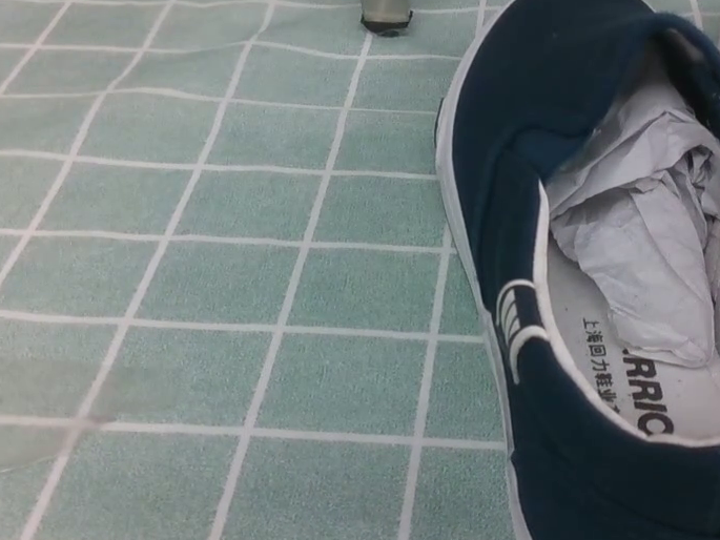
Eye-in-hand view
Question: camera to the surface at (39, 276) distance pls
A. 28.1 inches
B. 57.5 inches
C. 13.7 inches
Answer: C. 13.7 inches

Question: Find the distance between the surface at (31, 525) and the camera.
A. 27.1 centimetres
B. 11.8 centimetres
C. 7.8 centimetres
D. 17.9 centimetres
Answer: A. 27.1 centimetres

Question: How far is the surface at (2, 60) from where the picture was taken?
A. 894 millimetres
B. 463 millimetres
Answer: B. 463 millimetres

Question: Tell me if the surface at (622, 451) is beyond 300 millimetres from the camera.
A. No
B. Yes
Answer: A. No

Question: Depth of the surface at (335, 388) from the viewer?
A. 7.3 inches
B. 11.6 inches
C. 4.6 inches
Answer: B. 11.6 inches

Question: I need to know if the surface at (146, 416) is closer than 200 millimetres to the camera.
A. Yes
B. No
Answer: B. No

